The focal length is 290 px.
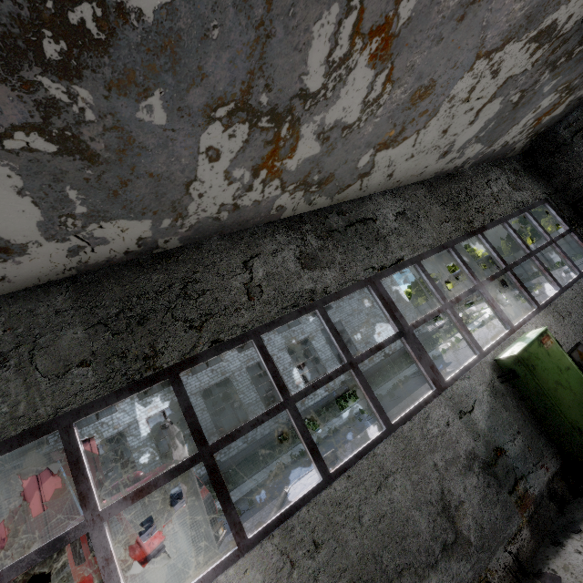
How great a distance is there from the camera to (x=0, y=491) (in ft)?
26.3

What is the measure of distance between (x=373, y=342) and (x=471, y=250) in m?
28.0

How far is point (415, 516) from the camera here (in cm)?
424

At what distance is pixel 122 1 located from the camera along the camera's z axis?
201cm

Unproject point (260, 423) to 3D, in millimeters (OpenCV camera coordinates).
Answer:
(-451, 1891, 4188)

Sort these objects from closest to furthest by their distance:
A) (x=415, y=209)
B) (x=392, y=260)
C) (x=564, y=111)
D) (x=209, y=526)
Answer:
(x=392, y=260), (x=415, y=209), (x=209, y=526), (x=564, y=111)

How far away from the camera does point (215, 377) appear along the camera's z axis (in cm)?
2647

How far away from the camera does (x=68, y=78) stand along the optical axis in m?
2.24

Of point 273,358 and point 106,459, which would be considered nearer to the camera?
point 273,358

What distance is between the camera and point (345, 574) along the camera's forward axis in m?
3.71

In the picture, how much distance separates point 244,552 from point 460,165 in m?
9.80

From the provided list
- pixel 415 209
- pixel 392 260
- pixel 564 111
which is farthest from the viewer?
pixel 564 111

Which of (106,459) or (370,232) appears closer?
(370,232)

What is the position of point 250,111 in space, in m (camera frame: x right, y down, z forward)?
(-0.46, -2.03, 3.29)

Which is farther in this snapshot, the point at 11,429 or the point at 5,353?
the point at 5,353

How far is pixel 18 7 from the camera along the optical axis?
5.94 ft

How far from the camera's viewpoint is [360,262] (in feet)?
19.5

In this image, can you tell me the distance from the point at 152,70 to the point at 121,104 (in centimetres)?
41

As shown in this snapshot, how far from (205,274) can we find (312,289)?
75.1 inches

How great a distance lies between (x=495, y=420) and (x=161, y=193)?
6671 millimetres

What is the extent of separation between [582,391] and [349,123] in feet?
21.8

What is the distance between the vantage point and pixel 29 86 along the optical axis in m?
2.16

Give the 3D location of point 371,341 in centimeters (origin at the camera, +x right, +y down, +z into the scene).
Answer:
(900, 560, 3291)
